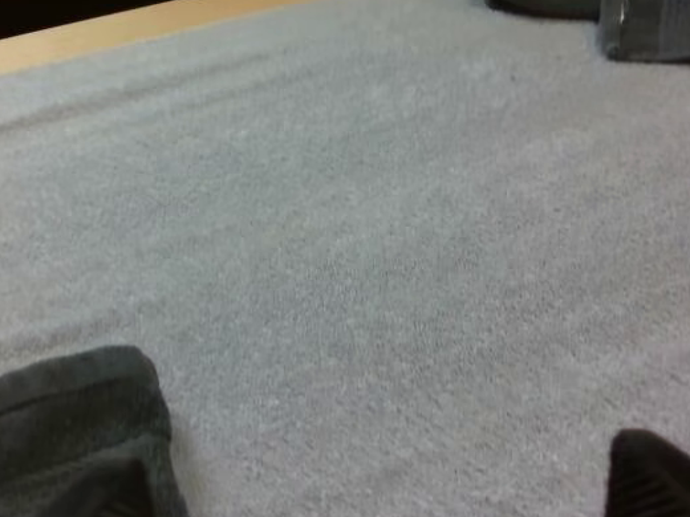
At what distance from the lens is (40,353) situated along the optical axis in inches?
11.93

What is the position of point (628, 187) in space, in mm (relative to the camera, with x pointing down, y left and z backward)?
(-30, -120, -347)

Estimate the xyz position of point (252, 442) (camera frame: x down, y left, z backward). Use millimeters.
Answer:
(64, 32, -277)

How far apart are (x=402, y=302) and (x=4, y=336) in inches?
6.00

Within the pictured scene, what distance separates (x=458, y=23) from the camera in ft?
1.374

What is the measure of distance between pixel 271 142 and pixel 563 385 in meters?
0.170

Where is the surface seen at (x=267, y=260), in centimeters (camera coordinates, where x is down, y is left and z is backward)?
(0.1, 3.2, -32.8)

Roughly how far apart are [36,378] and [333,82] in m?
0.198

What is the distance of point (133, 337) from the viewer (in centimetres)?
30.7

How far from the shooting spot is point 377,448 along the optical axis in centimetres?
27.3

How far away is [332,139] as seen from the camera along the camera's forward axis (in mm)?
371

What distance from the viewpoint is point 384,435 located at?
0.908 feet

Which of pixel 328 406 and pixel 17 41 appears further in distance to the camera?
pixel 17 41

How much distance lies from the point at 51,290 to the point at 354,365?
0.412 ft

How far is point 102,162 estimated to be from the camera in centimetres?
36.5

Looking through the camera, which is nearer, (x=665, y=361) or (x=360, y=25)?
(x=665, y=361)

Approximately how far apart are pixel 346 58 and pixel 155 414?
8.24 inches

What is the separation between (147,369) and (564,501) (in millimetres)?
149

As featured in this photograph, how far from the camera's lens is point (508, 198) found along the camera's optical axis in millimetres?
346

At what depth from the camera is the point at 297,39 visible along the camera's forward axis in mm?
414
